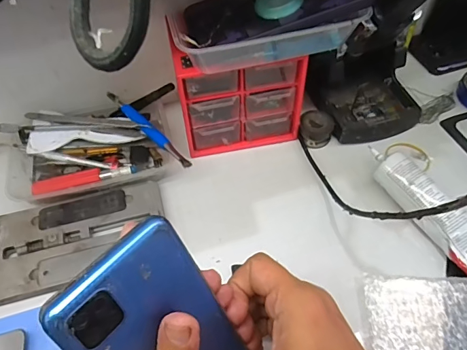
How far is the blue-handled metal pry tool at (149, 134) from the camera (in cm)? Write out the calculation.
Edges: (108, 92), (189, 167)
Physical size parallel to the image plane ≈ 11.7 cm
Size in pixels = √((189 - 108)² + (167 - 92)²) = 110 px
Focal length ≈ 410 px
Depth = focal length · physical size / size in pixels = 410 · 11.7 / 110 = 43.6 cm
